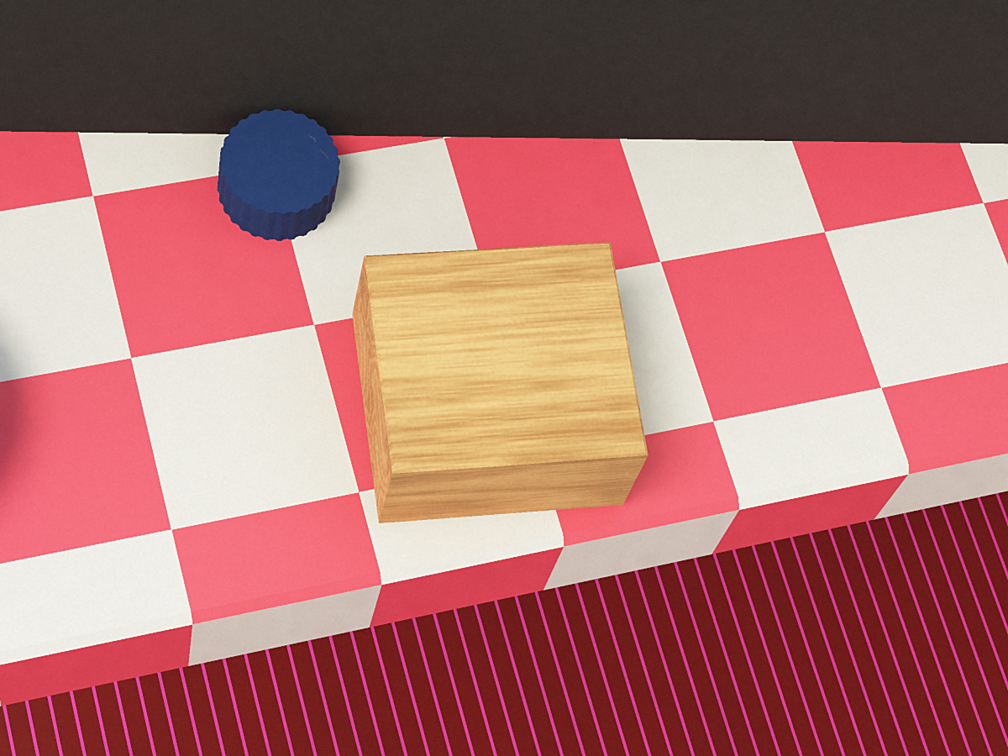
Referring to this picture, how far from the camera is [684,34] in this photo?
508 millimetres

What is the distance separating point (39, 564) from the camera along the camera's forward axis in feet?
1.587

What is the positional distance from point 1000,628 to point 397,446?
1.006 meters

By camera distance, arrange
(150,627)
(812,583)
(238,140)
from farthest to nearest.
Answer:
(812,583) → (238,140) → (150,627)

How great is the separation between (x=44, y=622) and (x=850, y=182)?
0.666 feet

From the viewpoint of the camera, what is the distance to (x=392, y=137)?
0.537 m

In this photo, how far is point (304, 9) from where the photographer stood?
1.606 ft

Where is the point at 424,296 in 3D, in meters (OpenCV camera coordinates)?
(-0.016, -0.016, 0.491)

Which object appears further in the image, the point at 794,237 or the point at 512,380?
the point at 794,237

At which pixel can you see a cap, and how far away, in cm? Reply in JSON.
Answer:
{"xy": [278, 175], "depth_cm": 51.5}

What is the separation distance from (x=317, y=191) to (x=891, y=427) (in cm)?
13.2

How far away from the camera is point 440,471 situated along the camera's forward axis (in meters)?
0.477

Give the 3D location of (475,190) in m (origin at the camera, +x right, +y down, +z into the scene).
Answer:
(-0.006, -0.041, 0.534)

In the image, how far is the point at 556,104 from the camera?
530 mm

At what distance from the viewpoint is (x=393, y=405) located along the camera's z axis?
1.574 feet

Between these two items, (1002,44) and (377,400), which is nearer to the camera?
(377,400)

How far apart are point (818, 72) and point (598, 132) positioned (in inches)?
1.99

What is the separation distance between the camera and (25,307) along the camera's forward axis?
1.663ft
